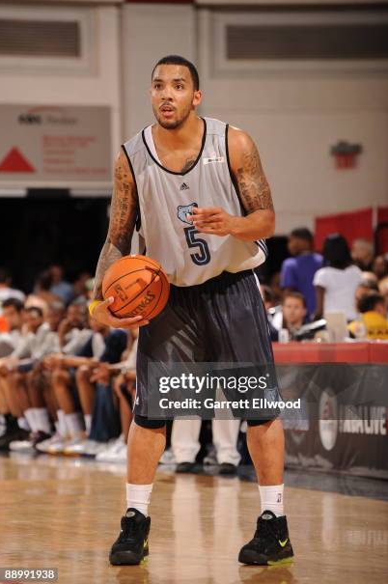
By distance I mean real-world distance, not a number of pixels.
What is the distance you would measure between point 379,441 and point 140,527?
476 cm

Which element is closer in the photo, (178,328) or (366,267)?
(178,328)

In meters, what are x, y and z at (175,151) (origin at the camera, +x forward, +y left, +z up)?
(7.27, 0.07, 0.56)

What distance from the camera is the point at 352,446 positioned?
12234 millimetres

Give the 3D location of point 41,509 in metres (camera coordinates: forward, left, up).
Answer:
(9.91, 0.82, -1.17)

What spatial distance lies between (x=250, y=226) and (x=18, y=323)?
533 inches

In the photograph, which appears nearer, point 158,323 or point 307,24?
point 158,323

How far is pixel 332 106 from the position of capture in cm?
2570

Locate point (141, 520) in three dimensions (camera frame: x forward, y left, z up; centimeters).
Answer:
(715, 20, -89)

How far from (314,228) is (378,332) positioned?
1233 cm

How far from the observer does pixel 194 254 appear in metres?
7.23

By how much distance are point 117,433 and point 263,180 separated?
9173mm

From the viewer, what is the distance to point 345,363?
11933 millimetres

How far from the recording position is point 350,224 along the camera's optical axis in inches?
869

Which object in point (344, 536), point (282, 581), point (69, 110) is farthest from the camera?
point (69, 110)

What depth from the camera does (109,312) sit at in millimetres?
7089

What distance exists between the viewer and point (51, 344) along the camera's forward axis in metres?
18.2

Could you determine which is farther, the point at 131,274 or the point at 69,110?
the point at 69,110

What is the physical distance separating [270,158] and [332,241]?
405 inches

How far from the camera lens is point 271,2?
2512cm

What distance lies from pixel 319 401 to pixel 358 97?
1389 cm

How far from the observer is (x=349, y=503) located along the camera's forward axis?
33.1ft

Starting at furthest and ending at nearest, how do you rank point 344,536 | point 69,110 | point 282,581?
1. point 69,110
2. point 344,536
3. point 282,581
